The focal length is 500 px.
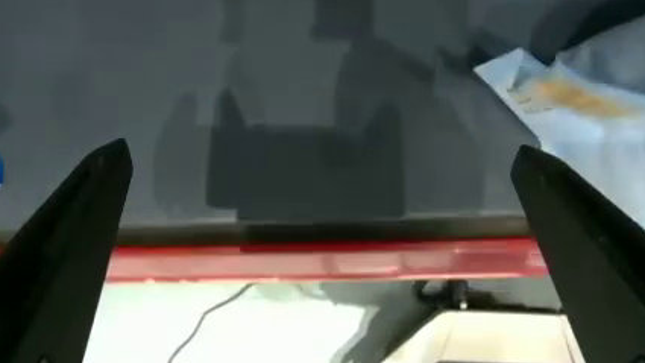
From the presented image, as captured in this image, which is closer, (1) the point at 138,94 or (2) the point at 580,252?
(2) the point at 580,252

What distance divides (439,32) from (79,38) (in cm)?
15.2

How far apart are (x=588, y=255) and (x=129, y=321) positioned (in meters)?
1.130

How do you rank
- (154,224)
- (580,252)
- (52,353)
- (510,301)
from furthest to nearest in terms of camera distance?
(510,301)
(154,224)
(580,252)
(52,353)

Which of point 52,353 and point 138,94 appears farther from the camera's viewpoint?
point 138,94

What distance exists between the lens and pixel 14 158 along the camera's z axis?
0.205 metres

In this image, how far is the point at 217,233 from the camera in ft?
0.669

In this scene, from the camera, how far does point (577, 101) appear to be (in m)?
0.196

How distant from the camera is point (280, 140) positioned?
0.204 meters

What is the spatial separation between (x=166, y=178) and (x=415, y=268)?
0.109 m

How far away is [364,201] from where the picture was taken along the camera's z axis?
8.02 inches

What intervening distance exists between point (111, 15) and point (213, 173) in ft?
0.268

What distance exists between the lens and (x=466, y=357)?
34.78 inches

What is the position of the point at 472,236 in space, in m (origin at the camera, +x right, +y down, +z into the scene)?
(0.061, 0.022, 0.205)

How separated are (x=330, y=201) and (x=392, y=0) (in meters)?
0.086

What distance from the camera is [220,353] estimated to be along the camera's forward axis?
1.083 metres

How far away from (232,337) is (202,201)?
951 mm

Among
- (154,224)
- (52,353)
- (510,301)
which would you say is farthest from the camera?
(510,301)

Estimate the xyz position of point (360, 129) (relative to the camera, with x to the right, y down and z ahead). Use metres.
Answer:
(0.016, -0.021, 0.204)

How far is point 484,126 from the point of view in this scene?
7.98 inches

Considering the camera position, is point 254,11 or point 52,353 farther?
point 254,11

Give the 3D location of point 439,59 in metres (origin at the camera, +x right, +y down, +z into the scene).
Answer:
(0.047, -0.049, 0.204)

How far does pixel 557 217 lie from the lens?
0.113 meters
